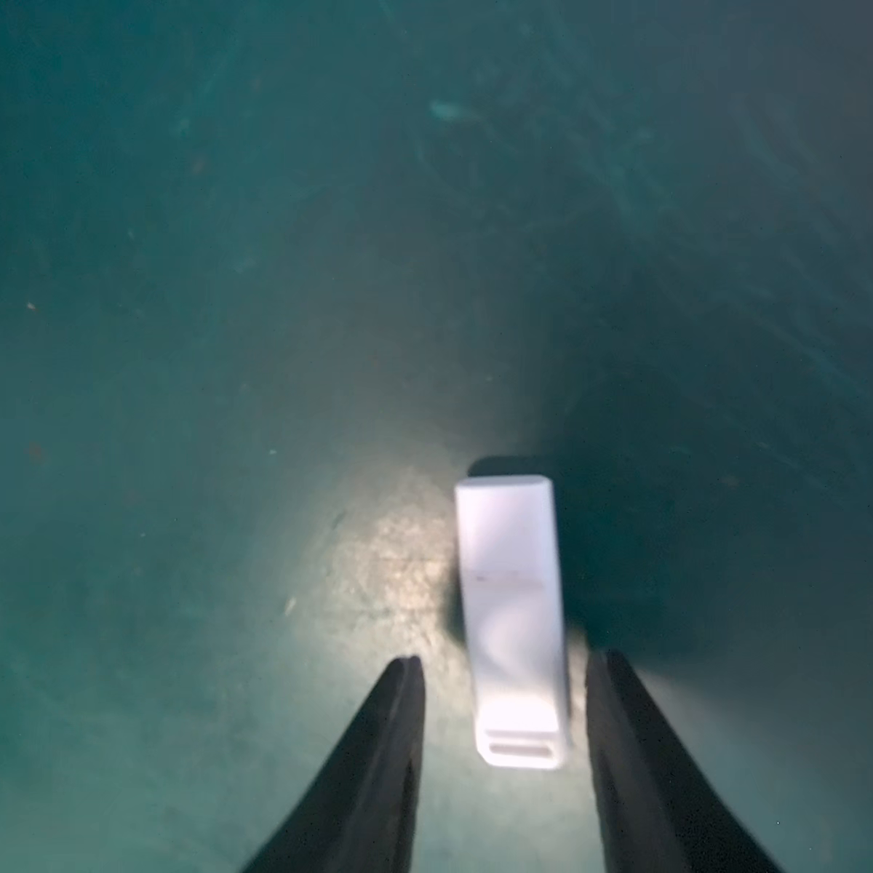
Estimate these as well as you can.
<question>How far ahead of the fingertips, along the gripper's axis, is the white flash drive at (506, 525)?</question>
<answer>0.012 metres</answer>
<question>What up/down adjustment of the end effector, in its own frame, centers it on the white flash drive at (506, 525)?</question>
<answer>0.030 metres up</answer>
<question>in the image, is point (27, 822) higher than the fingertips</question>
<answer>no</answer>
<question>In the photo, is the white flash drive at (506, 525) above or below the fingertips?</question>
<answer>above</answer>
